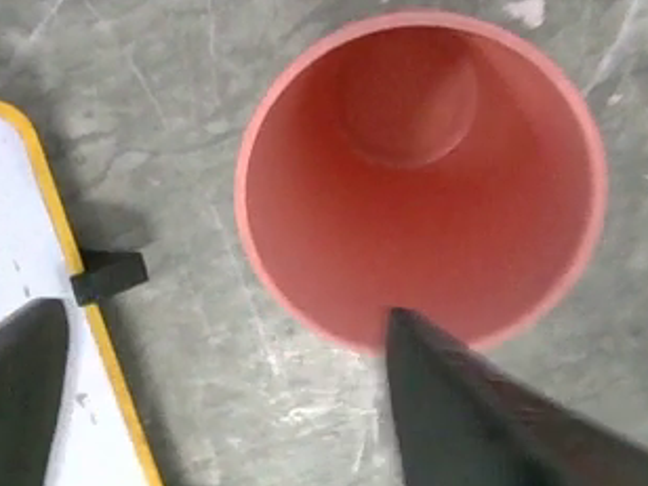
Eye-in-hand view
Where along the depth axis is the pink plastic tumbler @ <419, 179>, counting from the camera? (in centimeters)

32.2 cm

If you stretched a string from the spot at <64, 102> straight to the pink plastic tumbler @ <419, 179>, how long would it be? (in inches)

5.8 in

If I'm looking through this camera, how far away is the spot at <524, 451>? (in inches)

3.7 in

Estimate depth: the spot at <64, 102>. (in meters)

0.329 m

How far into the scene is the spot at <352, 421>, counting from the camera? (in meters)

0.375 m

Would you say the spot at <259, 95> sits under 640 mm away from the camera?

yep

